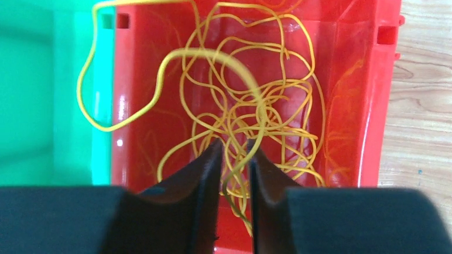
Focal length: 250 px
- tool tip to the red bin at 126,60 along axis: 0.9 cm
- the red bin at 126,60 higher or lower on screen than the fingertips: higher
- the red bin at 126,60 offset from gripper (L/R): left by 4.8 cm
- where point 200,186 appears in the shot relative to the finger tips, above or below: below
